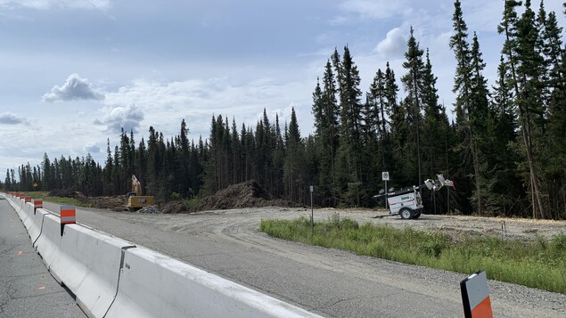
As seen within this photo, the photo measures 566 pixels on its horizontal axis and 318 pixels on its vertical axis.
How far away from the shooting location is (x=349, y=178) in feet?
187

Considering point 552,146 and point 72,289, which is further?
point 552,146

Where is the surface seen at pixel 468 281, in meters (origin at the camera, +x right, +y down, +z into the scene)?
(0.97, 0.64, 2.03)

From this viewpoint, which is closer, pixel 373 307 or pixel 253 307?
pixel 253 307

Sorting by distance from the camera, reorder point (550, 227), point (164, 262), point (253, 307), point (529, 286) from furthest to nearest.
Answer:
point (550, 227)
point (529, 286)
point (164, 262)
point (253, 307)

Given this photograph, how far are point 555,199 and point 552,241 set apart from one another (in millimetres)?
32541

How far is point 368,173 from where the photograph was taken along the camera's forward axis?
57.7m

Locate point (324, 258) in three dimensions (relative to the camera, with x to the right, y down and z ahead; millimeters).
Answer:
(1158, 2819, 10977)

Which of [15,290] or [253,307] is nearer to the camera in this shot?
[253,307]

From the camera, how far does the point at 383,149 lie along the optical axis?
2263 inches

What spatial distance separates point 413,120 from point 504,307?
45.9 m

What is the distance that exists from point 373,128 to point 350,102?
8688mm

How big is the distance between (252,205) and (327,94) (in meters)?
33.5

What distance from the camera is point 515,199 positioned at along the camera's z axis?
144 feet

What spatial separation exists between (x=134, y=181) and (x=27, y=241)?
4428 cm

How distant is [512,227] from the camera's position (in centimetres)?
2011

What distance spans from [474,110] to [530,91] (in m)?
8.62

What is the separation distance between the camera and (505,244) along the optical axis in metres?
14.6

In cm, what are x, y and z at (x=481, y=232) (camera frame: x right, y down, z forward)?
(949, 349, 1855)

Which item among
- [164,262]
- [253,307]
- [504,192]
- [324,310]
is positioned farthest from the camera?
[504,192]

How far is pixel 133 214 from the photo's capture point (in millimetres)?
32344

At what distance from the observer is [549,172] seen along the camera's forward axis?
3650 centimetres

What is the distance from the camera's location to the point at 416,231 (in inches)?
713
